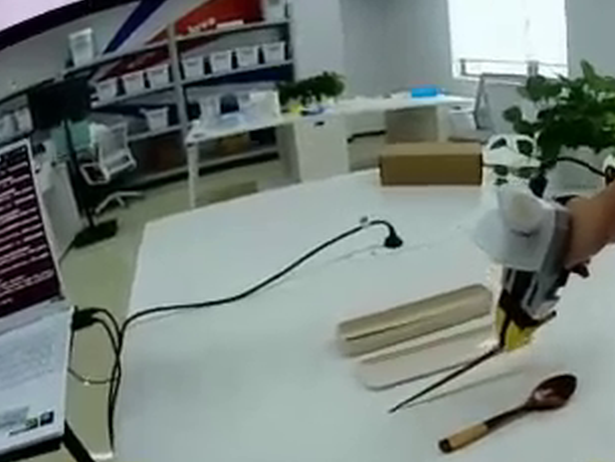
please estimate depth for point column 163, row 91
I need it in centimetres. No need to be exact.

It's 462cm away.

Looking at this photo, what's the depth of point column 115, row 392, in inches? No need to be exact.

The camera is 22in from point column 115, row 392.

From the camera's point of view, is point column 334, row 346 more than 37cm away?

yep

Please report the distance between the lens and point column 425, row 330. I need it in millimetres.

I'd say 557mm.

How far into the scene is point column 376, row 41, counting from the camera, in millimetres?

Roughly 5207mm.

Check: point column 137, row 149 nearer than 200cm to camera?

nope

